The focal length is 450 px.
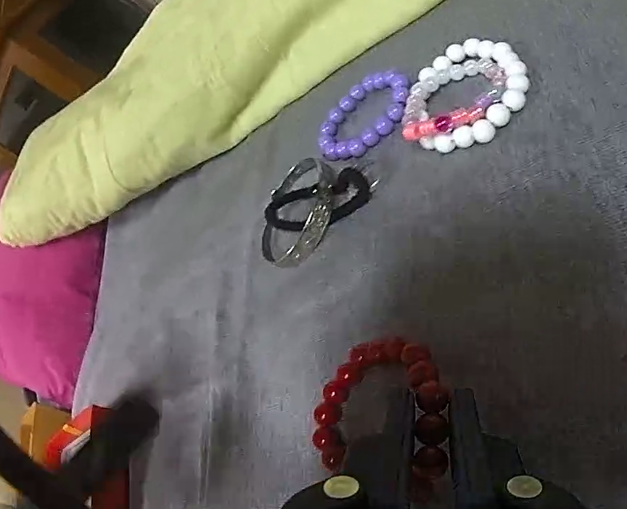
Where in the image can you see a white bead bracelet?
(469, 96)

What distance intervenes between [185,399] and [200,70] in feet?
0.814

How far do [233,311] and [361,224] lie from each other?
0.337ft

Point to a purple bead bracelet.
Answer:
(364,114)

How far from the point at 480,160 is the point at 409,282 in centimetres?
5.7

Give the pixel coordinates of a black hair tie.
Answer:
(359, 195)

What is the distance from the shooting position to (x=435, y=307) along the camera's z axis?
151 millimetres

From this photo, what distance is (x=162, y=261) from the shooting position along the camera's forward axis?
40.2cm

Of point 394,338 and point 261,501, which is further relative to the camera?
point 261,501

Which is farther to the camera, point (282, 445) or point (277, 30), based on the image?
point (277, 30)

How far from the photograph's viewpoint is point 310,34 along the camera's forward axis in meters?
0.308

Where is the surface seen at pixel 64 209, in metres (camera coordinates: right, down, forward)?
(-0.292, -0.054, 0.458)

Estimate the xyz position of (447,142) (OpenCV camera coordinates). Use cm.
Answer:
(5.4, -4.8, 17.7)

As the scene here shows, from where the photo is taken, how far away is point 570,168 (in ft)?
0.432

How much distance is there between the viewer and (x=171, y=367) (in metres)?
0.302

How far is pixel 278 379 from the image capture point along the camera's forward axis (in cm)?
20.3

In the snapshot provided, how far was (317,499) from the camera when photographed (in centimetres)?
7.2

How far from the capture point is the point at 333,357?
0.591 ft

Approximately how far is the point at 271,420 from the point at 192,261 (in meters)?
0.182

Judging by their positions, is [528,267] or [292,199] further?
[292,199]

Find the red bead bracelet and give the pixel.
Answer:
(375, 397)
